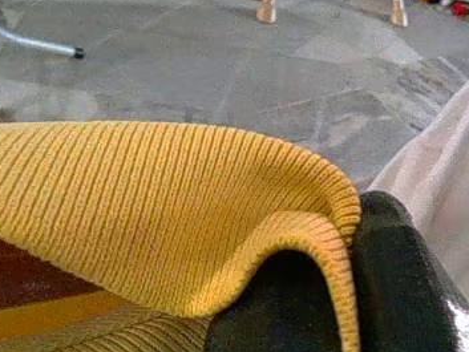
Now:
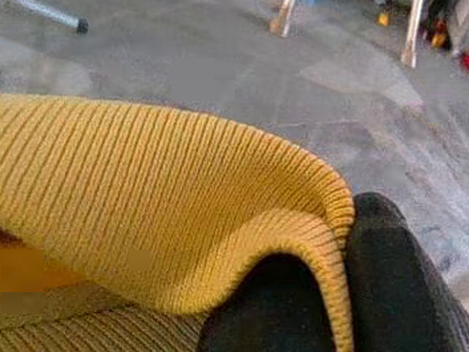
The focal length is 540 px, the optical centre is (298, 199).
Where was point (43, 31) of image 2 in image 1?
[42, 65]
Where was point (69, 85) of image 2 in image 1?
[78, 111]
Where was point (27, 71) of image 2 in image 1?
[36, 105]
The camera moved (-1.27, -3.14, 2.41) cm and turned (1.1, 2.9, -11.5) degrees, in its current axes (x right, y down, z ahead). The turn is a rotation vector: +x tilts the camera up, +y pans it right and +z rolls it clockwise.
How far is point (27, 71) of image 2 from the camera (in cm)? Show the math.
Match in image 1: (36, 105)
Lens distortion: small
Corrected for the turn = (36, 105) rotated by (-1.1, -2.9, 11.5) degrees = (26, 59)
Disparity in y = 59 - 71 = -12 px
Pixels from centre = 59 - 199 = -140 px
Depth = (focal length * move down - pixels from centre * move ahead) / disparity = (540 * (-3.14) - (-140) * 2.41) / (-12) = (-1695.6 - (-337.4)) / (-12) = -1358.2 / (-12) = 113.2 cm
